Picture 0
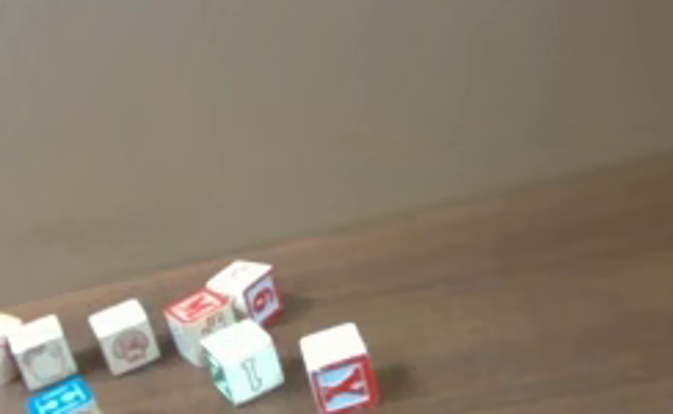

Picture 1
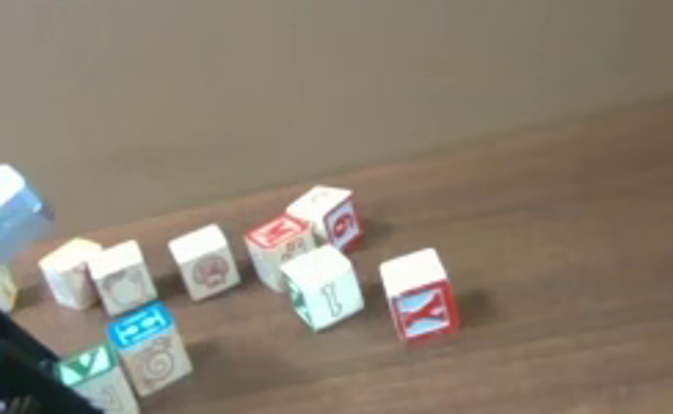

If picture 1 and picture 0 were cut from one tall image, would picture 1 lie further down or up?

down

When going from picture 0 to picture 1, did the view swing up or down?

down

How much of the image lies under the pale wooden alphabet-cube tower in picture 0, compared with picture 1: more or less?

less

